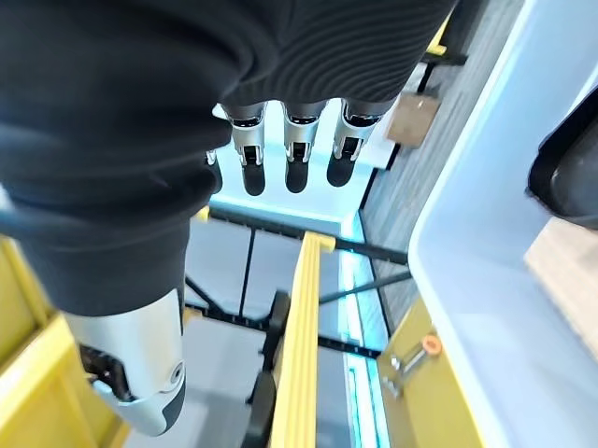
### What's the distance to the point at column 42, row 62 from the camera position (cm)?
3.9 cm

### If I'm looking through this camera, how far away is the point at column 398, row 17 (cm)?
6.3 cm

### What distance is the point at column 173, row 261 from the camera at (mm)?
69 mm

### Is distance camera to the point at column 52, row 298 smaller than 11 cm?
yes

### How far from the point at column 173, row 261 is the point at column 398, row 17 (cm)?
7.3 cm

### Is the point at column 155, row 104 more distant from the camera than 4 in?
no

